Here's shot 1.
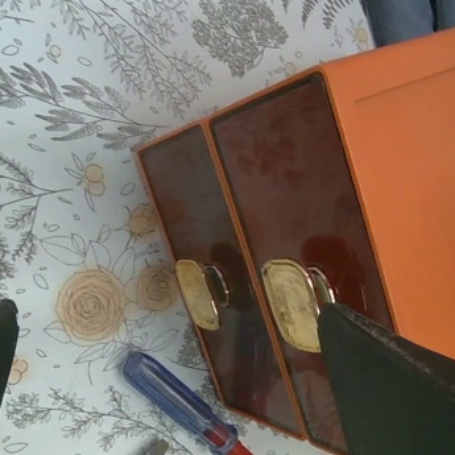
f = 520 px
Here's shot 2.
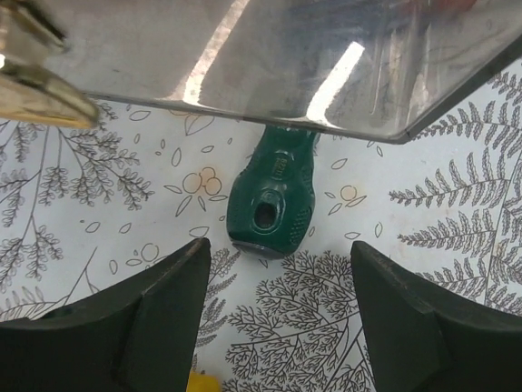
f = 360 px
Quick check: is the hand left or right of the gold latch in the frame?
right
